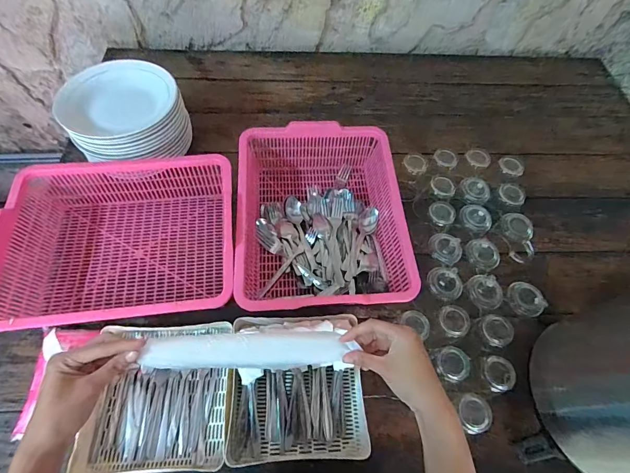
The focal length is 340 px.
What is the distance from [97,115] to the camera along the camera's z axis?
2.292ft

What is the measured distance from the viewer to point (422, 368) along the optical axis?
36.3 centimetres

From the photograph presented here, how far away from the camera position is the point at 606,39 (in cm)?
101.0

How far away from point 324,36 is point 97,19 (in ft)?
2.094

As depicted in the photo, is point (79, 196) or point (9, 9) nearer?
point (79, 196)

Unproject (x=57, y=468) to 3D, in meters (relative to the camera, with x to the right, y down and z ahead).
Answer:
(-0.227, 0.204, 0.304)

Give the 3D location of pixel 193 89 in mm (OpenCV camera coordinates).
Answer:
(-314, -380, 890)

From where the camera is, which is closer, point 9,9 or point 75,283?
point 75,283

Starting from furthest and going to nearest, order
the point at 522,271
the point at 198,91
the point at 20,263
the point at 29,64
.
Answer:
1. the point at 29,64
2. the point at 198,91
3. the point at 522,271
4. the point at 20,263

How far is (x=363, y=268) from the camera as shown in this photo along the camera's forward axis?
2.217 feet

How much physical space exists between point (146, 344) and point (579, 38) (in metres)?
1.359

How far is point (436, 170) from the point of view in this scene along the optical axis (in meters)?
0.731

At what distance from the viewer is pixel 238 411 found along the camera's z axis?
558 mm

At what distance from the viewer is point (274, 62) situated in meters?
1.006

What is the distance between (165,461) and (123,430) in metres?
0.082

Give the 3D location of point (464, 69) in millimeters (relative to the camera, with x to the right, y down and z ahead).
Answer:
(452, -503, 1038)

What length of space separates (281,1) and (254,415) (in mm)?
993

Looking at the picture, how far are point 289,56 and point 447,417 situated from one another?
1.009m

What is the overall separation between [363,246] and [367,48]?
27.71 inches

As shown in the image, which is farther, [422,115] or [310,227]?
[422,115]

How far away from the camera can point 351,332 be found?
0.404m

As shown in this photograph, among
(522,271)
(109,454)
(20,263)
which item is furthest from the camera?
(522,271)

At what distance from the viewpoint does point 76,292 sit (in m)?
0.644
